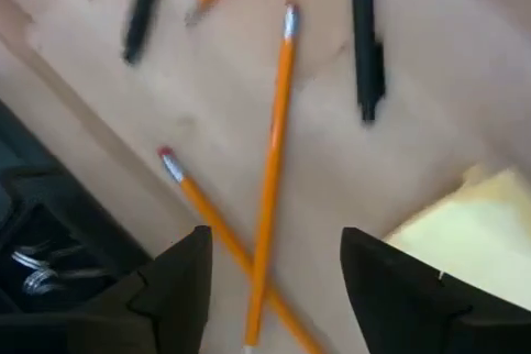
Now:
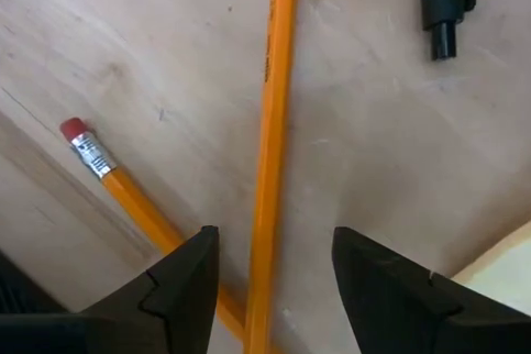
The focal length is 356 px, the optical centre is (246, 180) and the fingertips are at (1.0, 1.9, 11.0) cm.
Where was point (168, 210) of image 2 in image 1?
[213, 199]
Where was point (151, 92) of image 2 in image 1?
[207, 134]
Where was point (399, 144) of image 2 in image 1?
[346, 167]
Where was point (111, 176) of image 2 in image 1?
[183, 180]
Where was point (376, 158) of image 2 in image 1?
[333, 174]
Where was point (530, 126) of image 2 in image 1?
[419, 161]
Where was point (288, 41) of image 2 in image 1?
[285, 109]
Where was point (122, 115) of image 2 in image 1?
[191, 146]
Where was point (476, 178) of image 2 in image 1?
[389, 188]
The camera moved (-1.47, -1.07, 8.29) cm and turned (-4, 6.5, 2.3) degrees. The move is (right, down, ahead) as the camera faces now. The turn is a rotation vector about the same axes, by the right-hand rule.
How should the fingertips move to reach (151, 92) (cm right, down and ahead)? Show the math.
Match in image 1: (207, 134)
Lens distortion: small
With the camera's turn undone = (207, 134) rotated by (4, -6.5, -2.3) degrees = (162, 110)
Shift in y = 110 - 92 = 18 px
Pixels from centre = 110 - 180 = -70 px
Depth = (focal length * move down - pixels from centre * move ahead) / shift = (356 * (-1.07) - (-70) * 8.29) / 18 = (-380.92 - (-580.3)) / 18 = 199.38 / 18 = 11.1 cm
Right of the camera = (x - centre x) * depth / focal length = (151 - 246) * 11.1 / 356 = -3.0 cm
Down from the camera = (y - centre y) * depth / focal length = (92 - 180) * 11.1 / 356 = -2.7 cm
From the fingertips = (right, down, depth) - fingertips = (-3.0, -2.7, 11.1) - (1.0, 1.9, 11.0) = (-4.0, -4.6, 0.1) cm
Between the fingers? no
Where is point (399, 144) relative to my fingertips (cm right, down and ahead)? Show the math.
Match in image 1: (346, 167)
Lens distortion: small
With the camera's turn undone = (346, 167) rotated by (4, -6.5, -2.3) degrees = (303, 139)
Shift in x = 303 - 399 = -96 px
Pixels from centre = 303 - 246 = 57 px
Depth = (focal length * move right - pixels from centre * move ahead) / shift = (356 * (-1.47) - 57 * 8.29) / (-96) = (-523.32 - 472.53) / (-96) = -995.85 / (-96) = 10.4 cm
Right of the camera = (x - centre x) * depth / focal length = (399 - 246) * 10.4 / 356 = 4.5 cm
Down from the camera = (y - centre y) * depth / focal length = (144 - 180) * 10.4 / 356 = -1.1 cm
From the fingertips = (right, down, depth) - fingertips = (4.5, -1.1, 10.4) - (1.0, 1.9, 11.0) = (3.5, -3.0, -0.6) cm
Between the fingers? no
